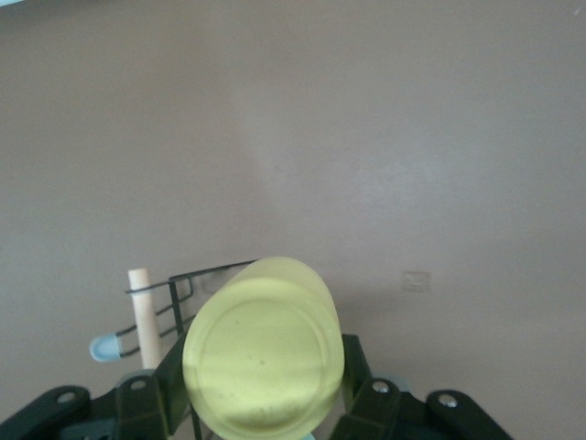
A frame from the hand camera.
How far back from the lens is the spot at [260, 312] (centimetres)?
12.4
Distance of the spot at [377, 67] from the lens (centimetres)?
40.1
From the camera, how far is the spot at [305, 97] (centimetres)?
41.3
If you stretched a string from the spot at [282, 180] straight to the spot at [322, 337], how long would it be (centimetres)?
30.5
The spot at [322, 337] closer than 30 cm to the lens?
yep
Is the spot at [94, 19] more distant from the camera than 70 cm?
nope
